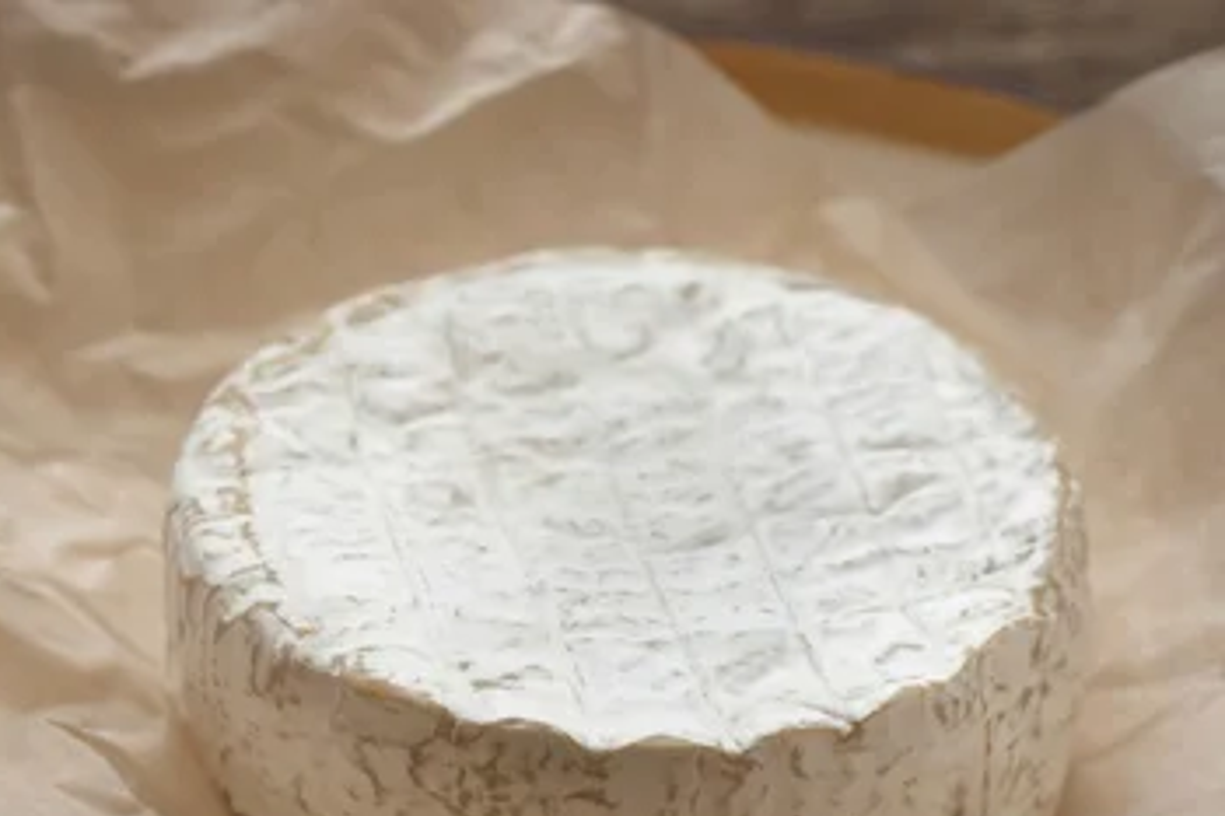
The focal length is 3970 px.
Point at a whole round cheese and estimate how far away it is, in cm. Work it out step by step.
Position in the image: (631, 625)
Edges: (169, 569), (1079, 681)
Size in pixels = sqrt((1079 - 169)**2 + (681 - 569)**2) = 917 px
True size ~ 10.5 cm
Depth = focal length * true size / size in pixels = 3970 * 10.5 / 917 = 45.5 cm
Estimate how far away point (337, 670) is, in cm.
44.4
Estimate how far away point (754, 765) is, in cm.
43.2
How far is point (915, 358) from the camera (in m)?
0.487
